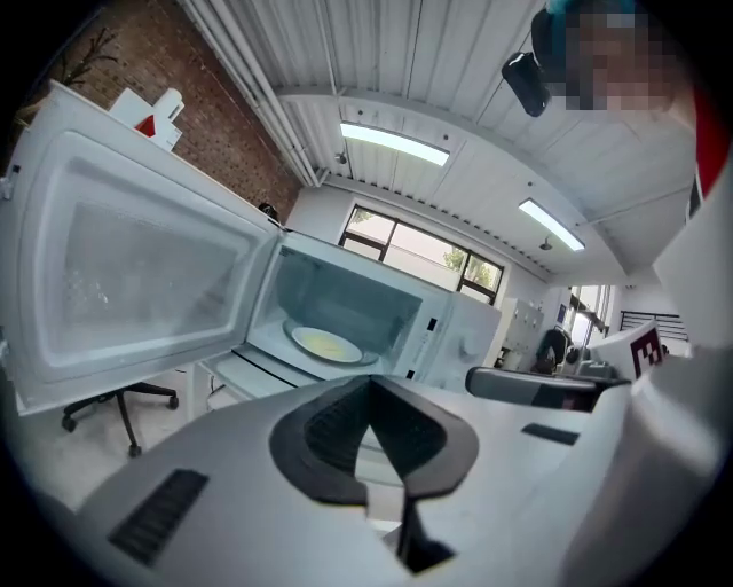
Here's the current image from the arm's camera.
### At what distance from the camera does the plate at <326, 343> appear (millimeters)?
336

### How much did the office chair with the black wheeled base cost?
I can't tell what the chair cost from a photo.

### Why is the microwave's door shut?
It isn't shut; it's wide open.

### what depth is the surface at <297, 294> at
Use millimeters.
425

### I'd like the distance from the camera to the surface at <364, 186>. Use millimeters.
2693

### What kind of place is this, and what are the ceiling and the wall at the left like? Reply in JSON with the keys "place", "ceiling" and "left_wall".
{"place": "indoor room", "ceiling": "white, ridged panels with strip lights", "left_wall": "brick"}

